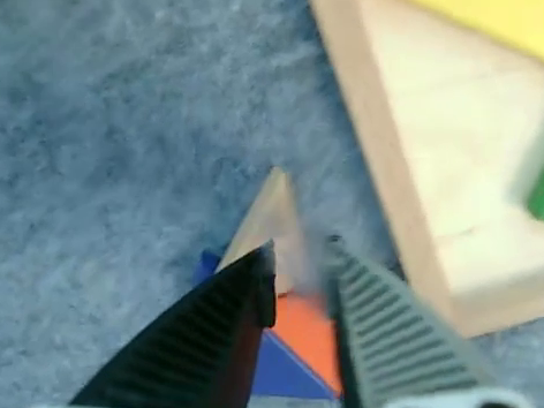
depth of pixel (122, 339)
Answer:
17.3 centimeters
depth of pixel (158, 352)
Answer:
9.5 centimeters
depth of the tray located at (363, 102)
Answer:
12.3 centimeters
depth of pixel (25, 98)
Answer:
13.9 centimeters
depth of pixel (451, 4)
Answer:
11.1 centimeters
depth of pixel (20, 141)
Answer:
14.4 centimeters
